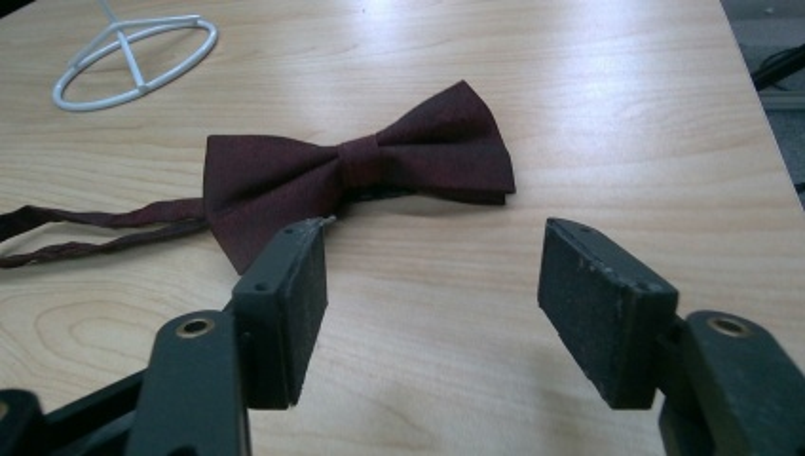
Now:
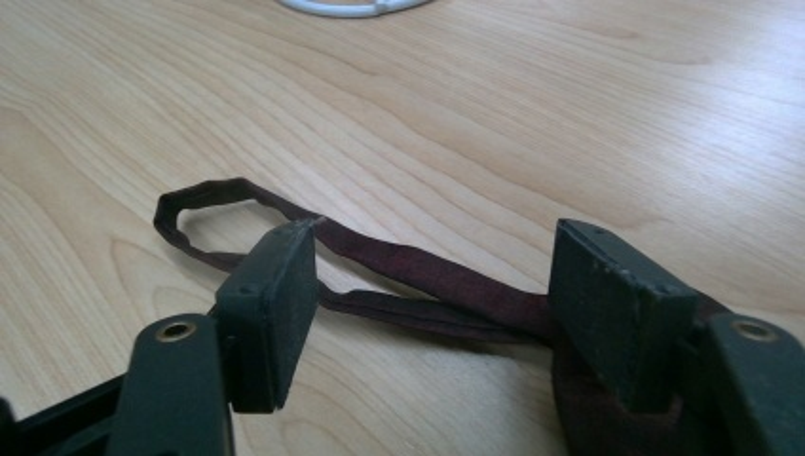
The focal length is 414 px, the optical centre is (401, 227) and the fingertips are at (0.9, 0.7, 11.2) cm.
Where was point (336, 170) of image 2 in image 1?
[113, 187]
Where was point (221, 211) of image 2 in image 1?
[24, 239]
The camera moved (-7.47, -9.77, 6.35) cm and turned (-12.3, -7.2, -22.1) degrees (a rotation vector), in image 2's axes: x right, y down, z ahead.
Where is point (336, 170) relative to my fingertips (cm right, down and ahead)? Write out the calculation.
Match in image 1: (113, 187)
Lens distortion: small
Without the rotation = (113, 187) rotated by (12.3, 7.2, 22.1) degrees = (218, 5)
Shift in y = 5 − 170 = -165 px
Pixels from centre = 5 − 227 = -222 px
Depth = (focal length × move down − pixels from centre × move ahead) ÷ shift = (414 × (-9.77) − (-222) × 6.35) ÷ (-165) = (-4044.78 − (-1409.7)) ÷ (-165) = -2635.08 ÷ (-165) = 16.0 cm
Right of the camera = (x − centre x) × depth ÷ focal length = (336 − 401) × 16.0 ÷ 414 = -2.5 cm
Down from the camera = (y − centre y) × depth ÷ focal length = (170 − 227) × 16.0 ÷ 414 = -2.2 cm
Offset = (right, down, depth) − fingertips = (-2.5, -2.2, 16.0) − (0.9, 0.7, 11.2) = (-3.4, -2.9, 4.8) cm
Between the fingers? no
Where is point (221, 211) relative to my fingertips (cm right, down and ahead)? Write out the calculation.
Match in image 1: (24, 239)
Lens distortion: small
Without the rotation = (24, 239) rotated by (12.3, 7.2, 22.1) degrees = (131, 27)
Shift in y = 27 − 211 = -184 px
Pixels from centre = 27 − 227 = -200 px
Depth = (focal length × move down − pixels from centre × move ahead) ÷ shift = (414 × (-9.77) − (-200) × 6.35) ÷ (-184) = (-4044.78 − (-1270)) ÷ (-184) = -2774.78 ÷ (-184) = 15.1 cm
Right of the camera = (x − centre x) × depth ÷ focal length = (221 − 401) × 15.1 ÷ 414 = -6.6 cm
Down from the camera = (y − centre y) × depth ÷ focal length = (211 − 227) × 15.1 ÷ 414 = -0.6 cm
Offset = (right, down, depth) − fingertips = (-6.6, -0.6, 15.1) − (0.9, 0.7, 11.2) = (-7.5, -1.3, 3.9) cm
Between the fingers? no
